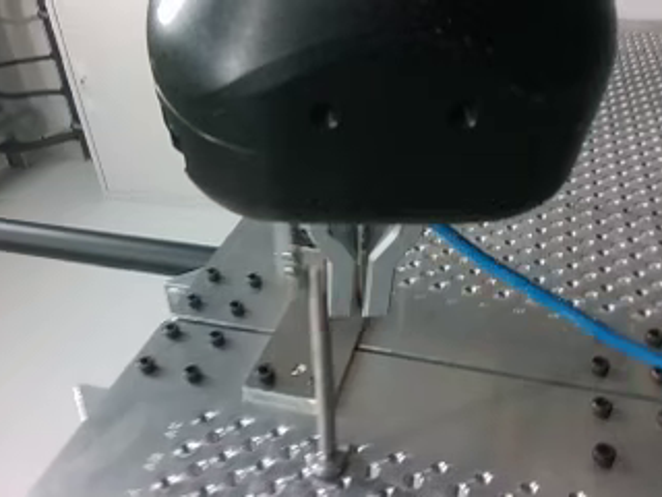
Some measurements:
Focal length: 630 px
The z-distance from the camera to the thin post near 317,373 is 26 cm.
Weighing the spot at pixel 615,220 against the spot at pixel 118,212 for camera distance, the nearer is the spot at pixel 615,220.
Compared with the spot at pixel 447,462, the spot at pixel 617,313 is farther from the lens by 8 cm.
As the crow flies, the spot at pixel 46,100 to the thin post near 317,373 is 213 cm.
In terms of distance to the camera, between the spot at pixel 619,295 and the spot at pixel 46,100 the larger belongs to the spot at pixel 46,100.
